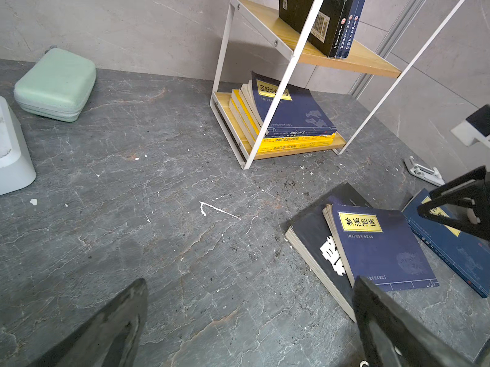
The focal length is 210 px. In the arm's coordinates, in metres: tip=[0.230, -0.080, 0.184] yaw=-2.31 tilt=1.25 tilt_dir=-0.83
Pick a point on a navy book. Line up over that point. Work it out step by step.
Navy book: at (299, 119)
Going straight down, the gripper lands at: (203, 348)
Error right in the picture ≈ 0.133 m
Error up in the picture ≈ 0.340 m
Picture right, in the arm's axes = (cos(yaw), sin(yaw)) = (cos(-2.31), sin(-2.31)) = (-0.674, -0.739)
Picture up, in the arm's axes = (-sin(yaw), cos(yaw)) = (0.739, -0.674)
Move = error right × picture right + error up × picture up = 0.133 × (-0.674, -0.739) + 0.340 × (0.739, -0.674) = (0.162, -0.327) m
Target = tip + move = (0.230, -0.080) + (0.162, -0.327) = (0.392, -0.407) m
Length of the move = √(0.162² + (-0.327)²) = 0.365 m
Already lined up (within 0.02 m)? 0.365 ≥ 0.02, so no
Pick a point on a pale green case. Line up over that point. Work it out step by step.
Pale green case: at (52, 90)
Going straight down, the gripper lands at: (203, 348)
Error right in the picture ≈ -0.280 m
Error up in the picture ≈ 0.281 m
Picture right, in the arm's axes = (cos(yaw), sin(yaw)) = (cos(-2.31), sin(-2.31)) = (-0.674, -0.739)
Picture up, in the arm's axes = (-sin(yaw), cos(yaw)) = (0.739, -0.674)
Move = error right × picture right + error up × picture up = -0.280 × (-0.674, -0.739) + 0.281 × (0.739, -0.674) = (0.396, 0.018) m
Target = tip + move = (0.230, -0.080) + (0.396, 0.018) = (0.626, -0.062) m
Length of the move = √(0.396² + 0.018²) = 0.396 m
Already lined up (within 0.02 m)? 0.396 ≥ 0.02, so no
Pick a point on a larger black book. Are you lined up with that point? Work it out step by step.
Larger black book: at (309, 237)
Going straight down, the gripper lands at: (203, 348)
Error right in the picture ≈ 0.146 m
Error up in the picture ≈ 0.131 m
Picture right, in the arm's axes = (cos(yaw), sin(yaw)) = (cos(-2.31), sin(-2.31)) = (-0.674, -0.739)
Picture up, in the arm's axes = (-sin(yaw), cos(yaw)) = (0.739, -0.674)
Move = error right × picture right + error up × picture up = 0.146 × (-0.674, -0.739) + 0.131 × (0.739, -0.674) = (-0.002, -0.196) m
Target = tip + move = (0.230, -0.080) + (-0.002, -0.196) = (0.228, -0.276) m
Length of the move = √((-0.002)² + (-0.196)²) = 0.196 m
Lined up (within 0.02 m)? 0.196 ≥ 0.02, so no
